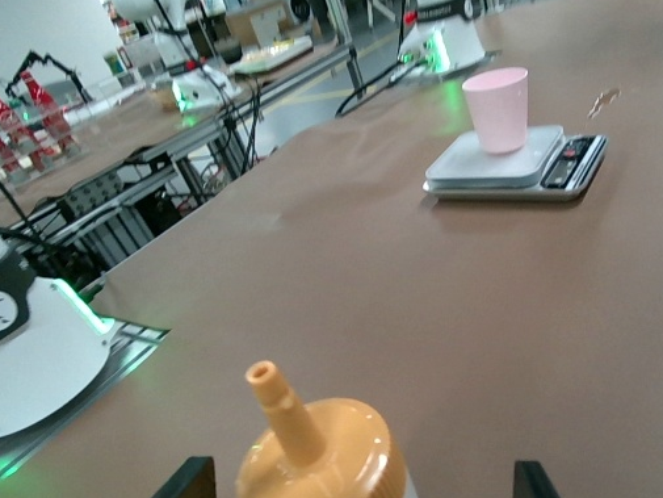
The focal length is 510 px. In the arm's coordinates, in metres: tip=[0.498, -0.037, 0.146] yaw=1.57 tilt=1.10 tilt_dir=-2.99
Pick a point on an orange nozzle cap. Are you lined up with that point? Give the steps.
Orange nozzle cap: at (323, 494)
Going straight down, the gripper lands at: (369, 469)
Offset right in the picture: about -0.009 m
Offset up in the picture: about -0.014 m
Picture right, in the arm's axes = (cos(yaw), sin(yaw)) = (cos(1.57), sin(1.57)) = (0.001, 1.000)
Picture up, in the arm's axes = (-sin(yaw), cos(yaw)) = (-1.000, 0.001)
Move = offset right * picture right + offset up * picture up = -0.009 * (0.001, 1.000) + (-0.014) * (-1.000, 0.001) = (0.014, -0.009) m
Target = tip + move = (0.498, -0.037) + (0.014, -0.009) = (0.512, -0.046) m
Length of the move = sqrt(0.014^2 + (-0.009)^2) = 0.017 m
Lined up (within 0.02 m)? 0.017 < 0.02, so yes
